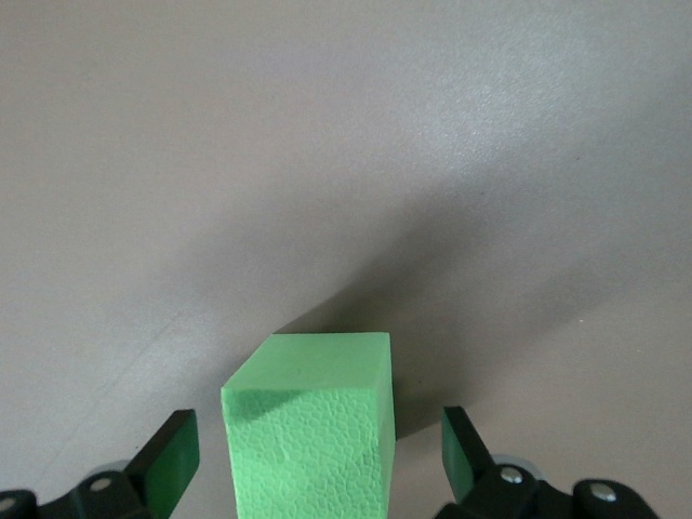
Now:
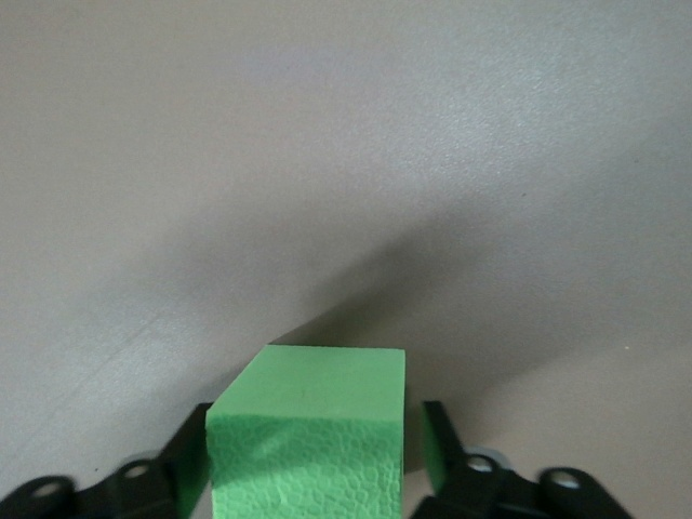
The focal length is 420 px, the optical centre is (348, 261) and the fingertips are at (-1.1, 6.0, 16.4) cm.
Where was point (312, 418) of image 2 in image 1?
[304, 390]
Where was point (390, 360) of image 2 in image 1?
[375, 341]
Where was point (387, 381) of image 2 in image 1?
[370, 358]
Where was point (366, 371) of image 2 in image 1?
[353, 352]
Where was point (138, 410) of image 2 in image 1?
[168, 395]
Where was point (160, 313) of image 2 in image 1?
[180, 312]
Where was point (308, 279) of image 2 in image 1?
[304, 276]
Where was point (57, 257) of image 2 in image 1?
[91, 270]
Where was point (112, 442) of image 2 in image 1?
[148, 424]
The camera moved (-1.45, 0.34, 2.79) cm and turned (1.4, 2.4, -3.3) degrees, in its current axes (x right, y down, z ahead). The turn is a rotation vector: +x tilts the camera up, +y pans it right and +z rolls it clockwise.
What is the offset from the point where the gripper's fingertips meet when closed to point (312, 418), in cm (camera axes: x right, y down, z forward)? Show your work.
In image 1: (304, 390)
Lens distortion: small
Corrected for the turn = (304, 390) rotated by (-1.4, -2.4, 3.3) degrees = (278, 399)
Disparity in x = 278 − 312 = -34 px
Pixels from centre = 278 − 348 = -70 px
Depth = (focal length × move right − pixels from centre × move ahead) / disparity = (420 × (-1.45) − (-70) × 2.79) / (-34) = (-609 − (-195.3)) / (-34) = -413.7 / (-34) = 12.2 cm
Right of the camera = (x − centre x) × depth / focal length = (312 − 348) × 12.2 / 420 = -1.0 cm
Down from the camera = (y − centre y) × depth / focal length = (418 − 261) × 12.2 / 420 = 4.6 cm
From the fingertips = (right, down, depth) − fingertips = (-1.0, 4.6, 12.2) − (-1.1, 6.0, 16.4) = (0.1, -1.4, -4.2) cm
Between the fingers? no
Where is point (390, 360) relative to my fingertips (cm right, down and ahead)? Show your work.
In image 1: (375, 341)
Lens distortion: small
Corrected for the turn = (375, 341) rotated by (-1.4, -2.4, 3.3) degrees = (353, 352)
Disparity in x = 353 − 390 = -37 px
Pixels from centre = 353 − 348 = 5 px
Depth = (focal length × move right − pixels from centre × move ahead) / disparity = (420 × (-1.45) − 5 × 2.79) / (-37) = (-609 − 13.95) / (-37) = -622.95 / (-37) = 16.8 cm
Right of the camera = (x − centre x) × depth / focal length = (390 − 348) × 16.8 / 420 = 1.7 cm
Down from the camera = (y − centre y) × depth / focal length = (360 − 261) × 16.8 / 420 = 4.0 cm
From the fingertips = (right, down, depth) − fingertips = (1.7, 4.0, 16.8) − (-1.1, 6.0, 16.4) = (2.8, -2.0, 0.4) cm
Between the fingers? no
